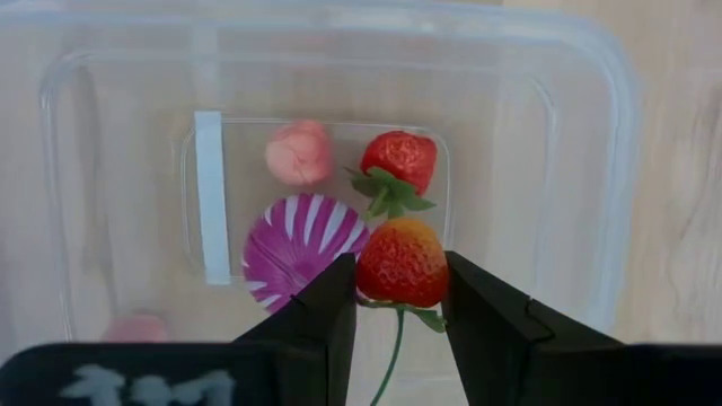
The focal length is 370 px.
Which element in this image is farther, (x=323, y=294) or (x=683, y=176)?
(x=683, y=176)

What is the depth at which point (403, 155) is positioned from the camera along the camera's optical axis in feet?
0.48

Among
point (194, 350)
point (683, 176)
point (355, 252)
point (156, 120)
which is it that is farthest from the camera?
point (683, 176)

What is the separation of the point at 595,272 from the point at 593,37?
0.12m

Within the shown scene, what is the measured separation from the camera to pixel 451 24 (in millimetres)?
168

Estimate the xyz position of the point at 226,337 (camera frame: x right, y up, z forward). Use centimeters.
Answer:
(-6.9, -6.8, 18.4)

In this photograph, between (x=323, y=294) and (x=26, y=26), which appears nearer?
(x=323, y=294)

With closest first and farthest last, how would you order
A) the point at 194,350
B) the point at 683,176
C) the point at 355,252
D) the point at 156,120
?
the point at 194,350 < the point at 355,252 < the point at 156,120 < the point at 683,176

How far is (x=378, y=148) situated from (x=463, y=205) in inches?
2.36

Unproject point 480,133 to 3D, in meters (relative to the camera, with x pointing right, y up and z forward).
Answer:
(0.058, 0.035, 0.177)

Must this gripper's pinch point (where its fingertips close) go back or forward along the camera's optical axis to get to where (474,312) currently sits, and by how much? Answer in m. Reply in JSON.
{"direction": "back", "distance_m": 0.032}

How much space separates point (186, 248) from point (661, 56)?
25.1 cm

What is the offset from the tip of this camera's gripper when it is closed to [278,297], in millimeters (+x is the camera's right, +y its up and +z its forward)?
(-42, -16, 28)

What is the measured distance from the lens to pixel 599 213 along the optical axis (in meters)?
0.19

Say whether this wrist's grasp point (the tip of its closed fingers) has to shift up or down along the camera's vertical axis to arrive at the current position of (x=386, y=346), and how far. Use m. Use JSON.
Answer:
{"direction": "down", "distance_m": 0.056}

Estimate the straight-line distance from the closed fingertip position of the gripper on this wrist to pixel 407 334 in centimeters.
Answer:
9.6

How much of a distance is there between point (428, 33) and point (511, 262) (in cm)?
12.1

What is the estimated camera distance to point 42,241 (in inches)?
6.72

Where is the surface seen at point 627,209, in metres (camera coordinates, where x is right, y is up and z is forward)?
(0.139, -0.002, 0.188)

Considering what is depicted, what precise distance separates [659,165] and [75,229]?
29.2cm

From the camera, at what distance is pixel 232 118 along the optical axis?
168 millimetres

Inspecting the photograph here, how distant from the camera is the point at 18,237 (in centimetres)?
17.0

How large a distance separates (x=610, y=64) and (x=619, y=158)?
0.05 m

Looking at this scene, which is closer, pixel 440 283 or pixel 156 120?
pixel 440 283

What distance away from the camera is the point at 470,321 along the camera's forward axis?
0.08m

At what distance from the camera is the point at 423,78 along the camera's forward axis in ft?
0.56

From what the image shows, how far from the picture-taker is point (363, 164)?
0.504 feet
